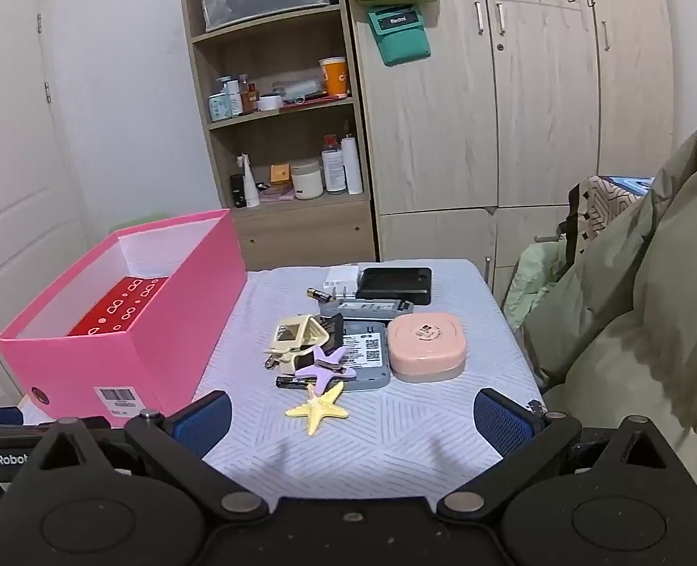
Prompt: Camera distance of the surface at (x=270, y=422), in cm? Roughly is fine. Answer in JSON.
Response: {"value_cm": 29}

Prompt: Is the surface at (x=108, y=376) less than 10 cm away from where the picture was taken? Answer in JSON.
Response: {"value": false}

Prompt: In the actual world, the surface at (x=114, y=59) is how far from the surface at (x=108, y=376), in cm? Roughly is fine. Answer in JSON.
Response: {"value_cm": 161}

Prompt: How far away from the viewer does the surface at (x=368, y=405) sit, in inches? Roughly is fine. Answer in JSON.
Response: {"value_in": 12}

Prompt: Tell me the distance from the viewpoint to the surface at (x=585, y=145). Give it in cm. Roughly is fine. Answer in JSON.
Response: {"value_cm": 99}

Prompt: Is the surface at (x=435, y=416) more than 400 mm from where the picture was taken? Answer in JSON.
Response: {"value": false}

